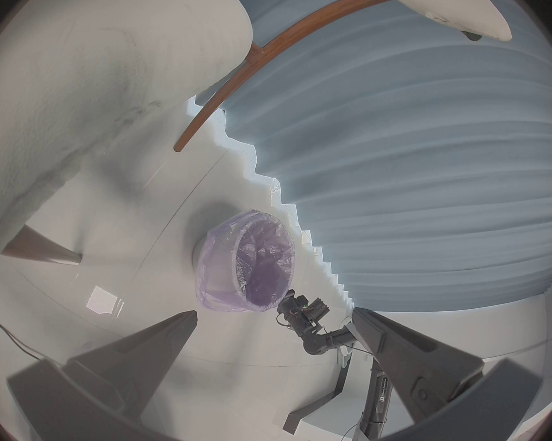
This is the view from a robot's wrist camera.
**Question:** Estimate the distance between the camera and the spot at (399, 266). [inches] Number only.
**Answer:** 36.8

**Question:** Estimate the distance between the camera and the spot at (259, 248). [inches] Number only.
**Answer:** 18.8

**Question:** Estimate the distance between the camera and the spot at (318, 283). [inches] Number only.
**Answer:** 43.6

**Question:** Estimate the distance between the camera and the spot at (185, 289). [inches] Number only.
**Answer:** 16.9

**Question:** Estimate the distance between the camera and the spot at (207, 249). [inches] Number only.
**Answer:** 12.8

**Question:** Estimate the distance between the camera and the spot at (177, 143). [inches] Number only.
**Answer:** 17.0

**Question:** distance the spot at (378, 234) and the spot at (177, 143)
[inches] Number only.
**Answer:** 37.8

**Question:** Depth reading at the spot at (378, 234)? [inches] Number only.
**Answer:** 31.3

